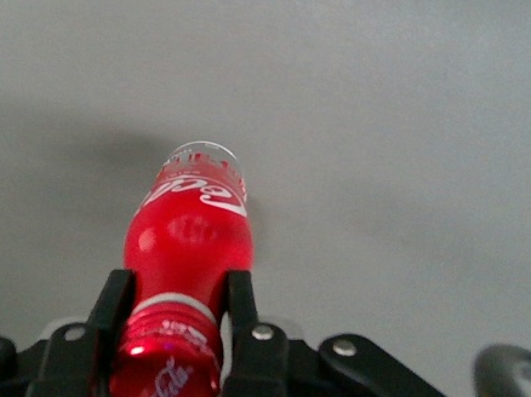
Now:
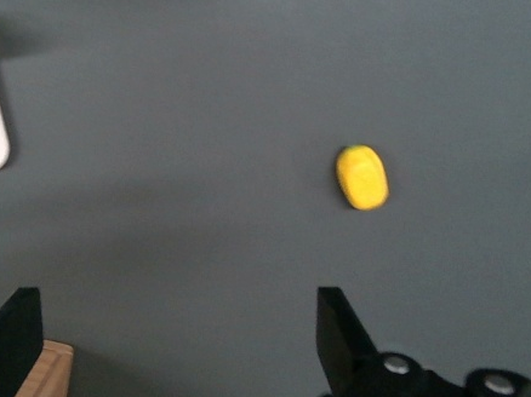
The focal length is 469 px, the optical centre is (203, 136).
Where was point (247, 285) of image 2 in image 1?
[55, 302]
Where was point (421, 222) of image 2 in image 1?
[274, 306]
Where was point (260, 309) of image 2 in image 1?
hidden
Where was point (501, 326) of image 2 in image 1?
out of view
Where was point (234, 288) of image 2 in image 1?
[39, 300]
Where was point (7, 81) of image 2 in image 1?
out of view
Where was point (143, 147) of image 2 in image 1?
out of view
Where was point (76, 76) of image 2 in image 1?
out of view
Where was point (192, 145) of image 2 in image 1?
[42, 120]
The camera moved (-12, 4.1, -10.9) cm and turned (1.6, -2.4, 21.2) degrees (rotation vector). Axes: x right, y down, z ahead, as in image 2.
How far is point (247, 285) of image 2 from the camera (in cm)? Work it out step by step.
Match in image 1: (55, 302)
Lens distortion: small
With the camera's turn undone = (55, 302) rotated by (-1.6, 2.4, -21.2) degrees = (147, 354)
Disparity in x = 147 - 247 = -100 px
Pixels from centre = 147 - 203 = -56 px
Depth = (focal length × move right - pixels from centre × move ahead) / disparity = (469 × (-12) - (-56) × (-10.9)) / (-100) = (-5628 - 610.4) / (-100) = -6238.4 / (-100) = 62.4 cm
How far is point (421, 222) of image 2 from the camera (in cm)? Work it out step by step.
Match in image 1: (274, 306)
Lens distortion: small
With the camera's turn undone = (274, 306) rotated by (-1.6, 2.4, -21.2) degrees = (355, 281)
Disparity in x = 355 - 421 = -66 px
Pixels from centre = 355 - 203 = 152 px
Depth = (focal length × move right - pixels from centre × move ahead) / disparity = (469 × (-12) - 152 × (-10.9)) / (-66) = (-5628 - (-1656.8)) / (-66) = -3971.2 / (-66) = 60.2 cm
